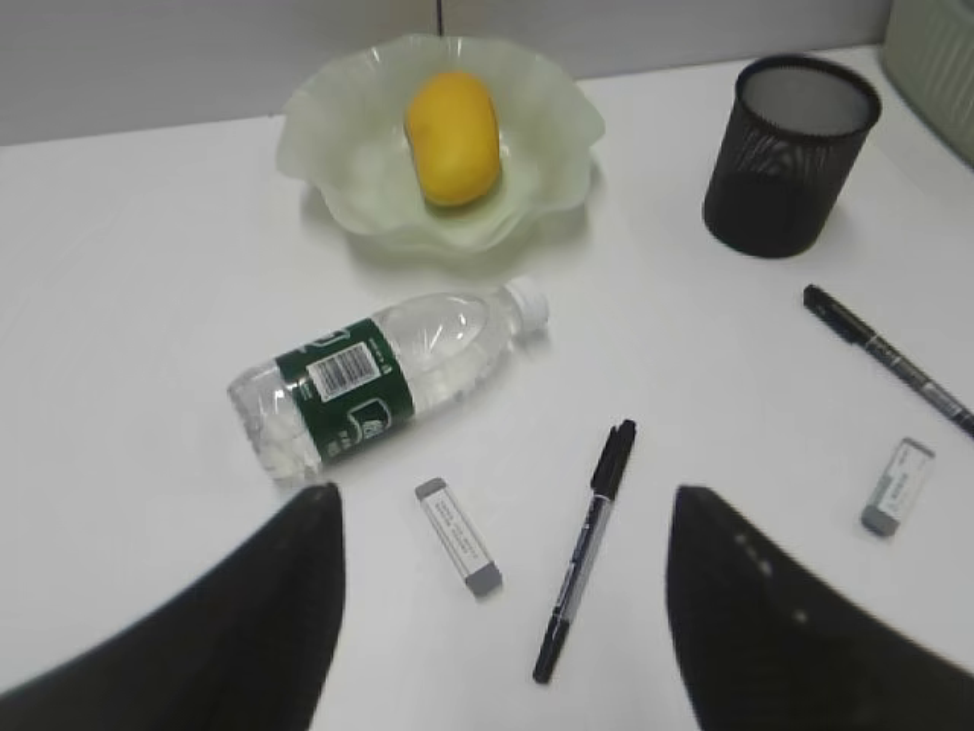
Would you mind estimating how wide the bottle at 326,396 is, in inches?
around 2.3 inches
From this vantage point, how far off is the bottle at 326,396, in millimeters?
around 364 millimeters
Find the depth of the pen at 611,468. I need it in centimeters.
around 38.7 centimeters
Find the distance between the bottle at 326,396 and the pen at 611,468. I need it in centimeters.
around 14.9 centimeters
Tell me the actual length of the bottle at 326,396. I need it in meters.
around 0.174 meters
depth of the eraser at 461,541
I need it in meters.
around 0.363 meters
